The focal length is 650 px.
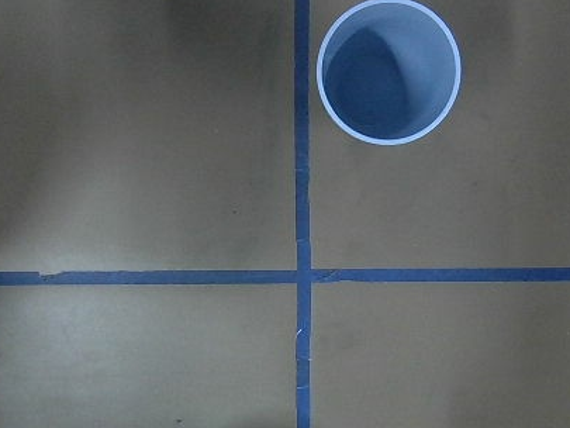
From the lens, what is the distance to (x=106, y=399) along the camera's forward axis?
0.487 metres

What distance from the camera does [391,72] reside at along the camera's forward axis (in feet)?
1.504

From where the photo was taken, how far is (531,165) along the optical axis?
46.7 centimetres

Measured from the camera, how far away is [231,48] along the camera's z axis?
464mm

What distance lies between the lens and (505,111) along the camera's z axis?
18.29 inches

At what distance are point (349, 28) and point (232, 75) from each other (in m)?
0.102

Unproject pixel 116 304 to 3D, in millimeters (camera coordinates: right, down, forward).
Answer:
(-123, 66, 481)

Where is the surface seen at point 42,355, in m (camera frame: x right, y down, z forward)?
(-0.178, 0.104, 0.485)

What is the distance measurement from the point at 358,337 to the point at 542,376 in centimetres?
14.5

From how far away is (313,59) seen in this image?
464 mm

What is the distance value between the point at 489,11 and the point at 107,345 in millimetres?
362

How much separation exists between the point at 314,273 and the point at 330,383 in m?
0.085

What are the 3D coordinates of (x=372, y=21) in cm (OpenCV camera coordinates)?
(5.3, -11.6, 40.2)

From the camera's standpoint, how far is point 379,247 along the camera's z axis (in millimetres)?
474

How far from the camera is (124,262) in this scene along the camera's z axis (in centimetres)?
47.8

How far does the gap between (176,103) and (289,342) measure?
0.190 meters

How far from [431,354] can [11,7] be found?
383 mm

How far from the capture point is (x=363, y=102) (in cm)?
46.3
